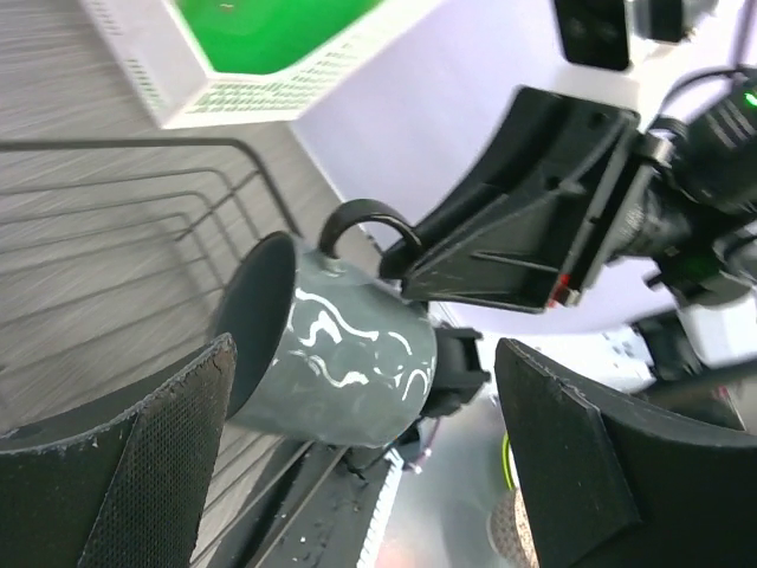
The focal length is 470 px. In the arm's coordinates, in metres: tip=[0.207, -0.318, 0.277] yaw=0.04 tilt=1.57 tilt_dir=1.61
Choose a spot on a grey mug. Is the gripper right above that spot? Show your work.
Grey mug: pixel (337, 355)
Going straight down, the gripper lands at: (269, 391)
Offset right in the image ≈ 0.018 m
Offset up in the image ≈ 0.016 m
Image right, in the arm's axes = (cos(yaw), sin(yaw)) = (cos(0.04), sin(0.04)) = (0.999, 0.040)
Image up, in the arm's axes = (-sin(yaw), cos(yaw)) = (-0.040, 0.999)
Move = offset right × image right + offset up × image up = 0.018 × (0.999, 0.040) + 0.016 × (-0.040, 0.999) = (0.017, 0.017) m
Goal = tip + move = (0.207, -0.318) + (0.017, 0.017) = (0.224, -0.301) m
Length of the move = √(0.017² + 0.017²) = 0.024 m
Lined up (within 0.02 m)? 0.024 ≥ 0.02, so no
